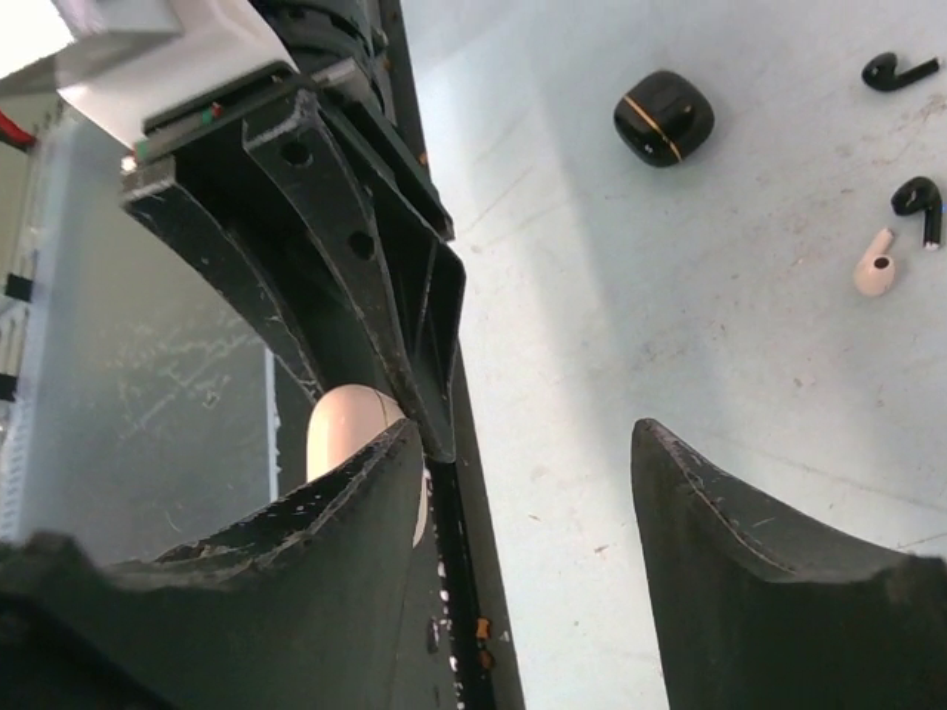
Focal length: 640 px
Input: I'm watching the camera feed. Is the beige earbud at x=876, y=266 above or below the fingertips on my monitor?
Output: above
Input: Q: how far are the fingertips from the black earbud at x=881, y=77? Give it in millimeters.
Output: 263 millimeters
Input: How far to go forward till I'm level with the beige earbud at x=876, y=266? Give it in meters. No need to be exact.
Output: 0.12 meters
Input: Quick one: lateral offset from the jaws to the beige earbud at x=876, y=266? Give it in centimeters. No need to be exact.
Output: 15 centimeters right
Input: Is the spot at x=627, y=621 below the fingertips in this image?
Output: yes
